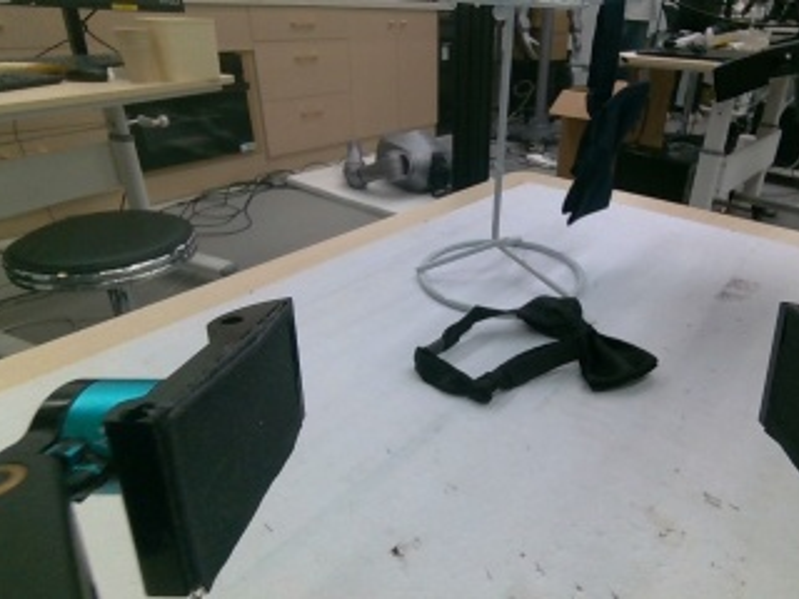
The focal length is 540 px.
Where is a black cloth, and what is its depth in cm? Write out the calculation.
Location: (617, 363)
Opposite edges: (414, 360), (616, 339)
Size in pixels = sqrt((616 - 414)^2 + (360 - 339)^2) = 203 px
True size: about 12.9 cm
Distance from the camera = focal length * true size / size in pixels = 540 * 12.9 / 203 = 34.3 cm
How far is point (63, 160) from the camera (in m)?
1.560
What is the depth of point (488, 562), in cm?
22.1
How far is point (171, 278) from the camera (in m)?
1.791
